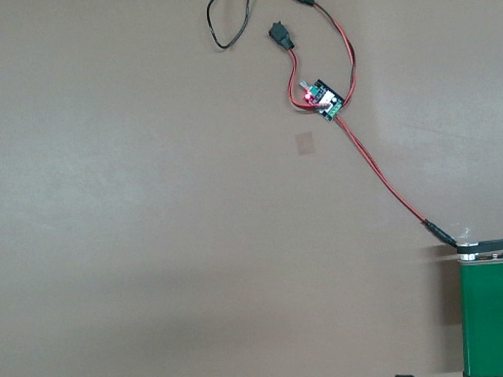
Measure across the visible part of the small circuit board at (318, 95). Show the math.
True size ≈ 6.5 cm
Endpoints: (302, 81), (338, 112)
Size in pixels = √((338 - 302)² + (112 - 81)²) = 48 px
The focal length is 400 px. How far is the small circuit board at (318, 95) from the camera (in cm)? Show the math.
Distance from the camera = focal length · true size / size in pixels = 400 · 6.5 / 48 = 54.2 cm
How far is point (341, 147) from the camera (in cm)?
55.4
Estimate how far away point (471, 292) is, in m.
0.503
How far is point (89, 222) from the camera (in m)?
0.574
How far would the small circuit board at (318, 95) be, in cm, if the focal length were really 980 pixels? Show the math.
Distance from the camera = focal length · true size / size in pixels = 980 · 6.5 / 48 = 132.7 cm
